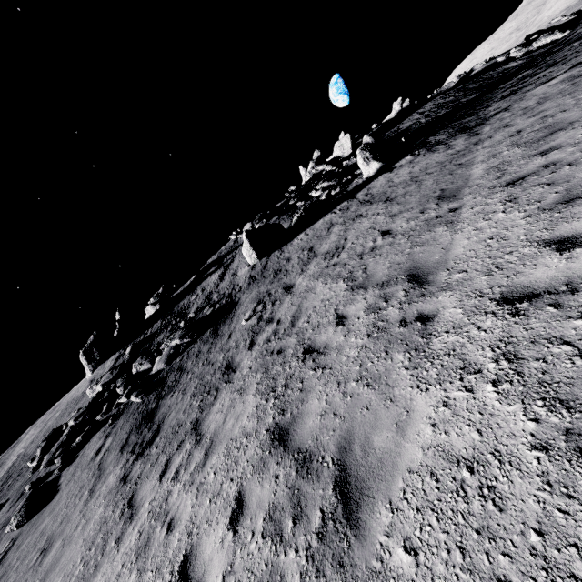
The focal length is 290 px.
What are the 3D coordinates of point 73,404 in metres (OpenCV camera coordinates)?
(-13.95, 7.25, 18.64)

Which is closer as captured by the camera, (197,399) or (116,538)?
(116,538)

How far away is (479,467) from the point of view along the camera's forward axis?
250 centimetres

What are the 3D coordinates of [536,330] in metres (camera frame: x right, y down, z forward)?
(2.61, 0.42, 3.09)

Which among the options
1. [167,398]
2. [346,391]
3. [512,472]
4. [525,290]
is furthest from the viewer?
[167,398]

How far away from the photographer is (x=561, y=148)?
6020 millimetres

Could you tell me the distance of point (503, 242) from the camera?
4.83 m

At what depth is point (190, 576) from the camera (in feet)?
13.0

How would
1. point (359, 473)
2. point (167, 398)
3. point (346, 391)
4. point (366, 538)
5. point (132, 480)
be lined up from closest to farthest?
point (366, 538)
point (359, 473)
point (346, 391)
point (132, 480)
point (167, 398)

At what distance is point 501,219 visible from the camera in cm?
542

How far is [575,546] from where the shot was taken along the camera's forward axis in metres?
1.77

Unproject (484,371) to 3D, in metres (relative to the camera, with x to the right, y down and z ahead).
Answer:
(2.12, 0.88, 3.19)

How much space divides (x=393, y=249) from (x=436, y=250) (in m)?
1.71

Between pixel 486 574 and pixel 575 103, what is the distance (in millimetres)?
10662

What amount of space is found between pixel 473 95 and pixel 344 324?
2534cm

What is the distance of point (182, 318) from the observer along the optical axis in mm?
18453

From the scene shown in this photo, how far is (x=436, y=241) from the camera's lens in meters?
6.72

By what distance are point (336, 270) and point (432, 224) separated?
3277 millimetres

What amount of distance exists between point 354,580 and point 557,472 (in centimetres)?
192

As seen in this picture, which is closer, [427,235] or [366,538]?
[366,538]

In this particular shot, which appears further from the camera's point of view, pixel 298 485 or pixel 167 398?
pixel 167 398

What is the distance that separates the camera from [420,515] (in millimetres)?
2584

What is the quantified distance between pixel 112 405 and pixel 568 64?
25.1 m
